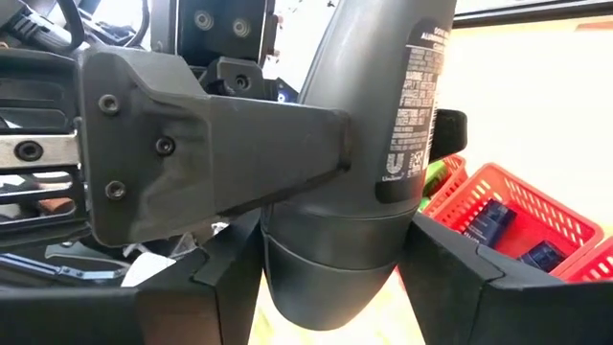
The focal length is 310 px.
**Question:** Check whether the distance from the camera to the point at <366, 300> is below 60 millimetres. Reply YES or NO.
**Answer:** NO

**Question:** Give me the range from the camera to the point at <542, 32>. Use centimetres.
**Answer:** 41.1 centimetres

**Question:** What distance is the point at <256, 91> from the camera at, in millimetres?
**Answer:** 123 millimetres

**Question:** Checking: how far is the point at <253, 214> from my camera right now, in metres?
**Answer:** 0.098 metres

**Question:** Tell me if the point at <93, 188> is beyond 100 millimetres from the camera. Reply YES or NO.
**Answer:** NO

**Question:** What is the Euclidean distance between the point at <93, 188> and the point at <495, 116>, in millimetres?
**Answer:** 447 millimetres

